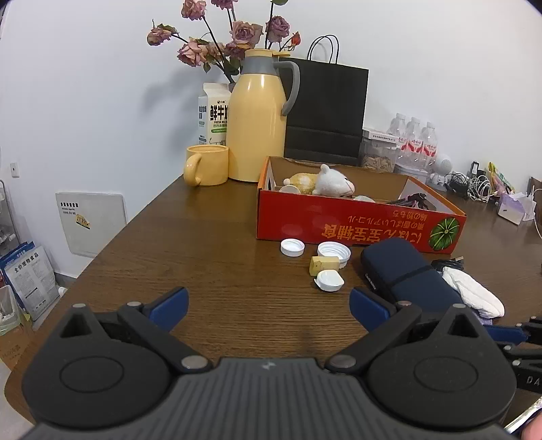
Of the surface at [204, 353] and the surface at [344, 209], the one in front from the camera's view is the surface at [204, 353].
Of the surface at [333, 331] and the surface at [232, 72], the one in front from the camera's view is the surface at [333, 331].
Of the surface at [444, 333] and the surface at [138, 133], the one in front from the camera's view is the surface at [444, 333].
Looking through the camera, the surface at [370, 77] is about 67 centimeters away.
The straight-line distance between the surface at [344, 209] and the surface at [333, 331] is 16 centimeters.
